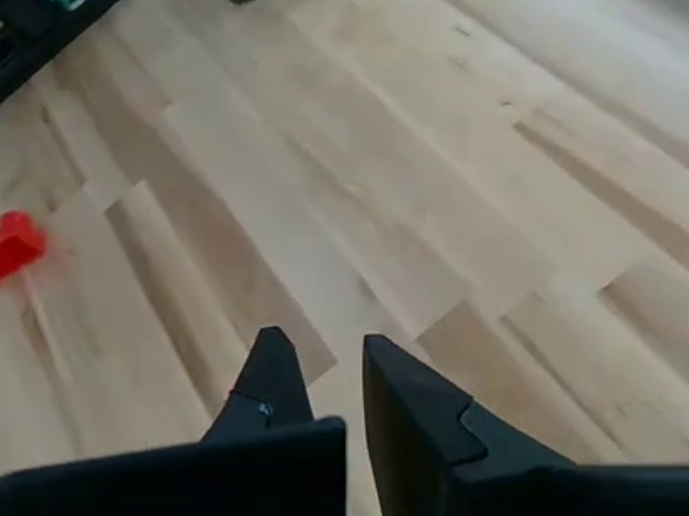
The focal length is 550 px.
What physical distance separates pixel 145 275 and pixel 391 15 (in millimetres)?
273

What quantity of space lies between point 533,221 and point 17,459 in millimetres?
386

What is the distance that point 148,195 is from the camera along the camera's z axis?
0.432m

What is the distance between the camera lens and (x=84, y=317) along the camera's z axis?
0.405 meters

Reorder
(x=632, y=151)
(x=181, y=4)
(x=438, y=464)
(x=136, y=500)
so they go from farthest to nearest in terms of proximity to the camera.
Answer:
1. (x=181, y=4)
2. (x=632, y=151)
3. (x=438, y=464)
4. (x=136, y=500)

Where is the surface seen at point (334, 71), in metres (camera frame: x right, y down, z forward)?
(-0.008, -0.143, 0.420)

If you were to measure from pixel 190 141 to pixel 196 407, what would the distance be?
0.215 m

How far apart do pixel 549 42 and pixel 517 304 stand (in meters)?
0.183

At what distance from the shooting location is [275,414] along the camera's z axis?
7.3cm

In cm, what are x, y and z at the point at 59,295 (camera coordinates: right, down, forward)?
(-22.7, 3.0, 42.2)

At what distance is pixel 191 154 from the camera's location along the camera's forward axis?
434mm

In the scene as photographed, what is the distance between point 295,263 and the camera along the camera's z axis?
0.367 m

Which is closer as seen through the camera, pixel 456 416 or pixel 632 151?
pixel 456 416

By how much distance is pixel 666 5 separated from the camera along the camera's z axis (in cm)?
35.3

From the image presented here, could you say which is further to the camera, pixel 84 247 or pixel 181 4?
pixel 181 4

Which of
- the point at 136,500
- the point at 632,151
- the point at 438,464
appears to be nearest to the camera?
the point at 136,500

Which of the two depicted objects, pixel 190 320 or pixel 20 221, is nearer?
pixel 190 320

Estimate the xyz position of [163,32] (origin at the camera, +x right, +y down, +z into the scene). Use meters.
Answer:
(-0.170, -0.211, 0.505)

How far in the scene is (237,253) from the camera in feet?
1.260

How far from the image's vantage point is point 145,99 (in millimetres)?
477

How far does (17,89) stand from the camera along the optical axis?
54.7cm

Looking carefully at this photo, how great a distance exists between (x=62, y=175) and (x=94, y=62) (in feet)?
0.417

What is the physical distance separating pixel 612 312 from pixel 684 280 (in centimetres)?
3.9
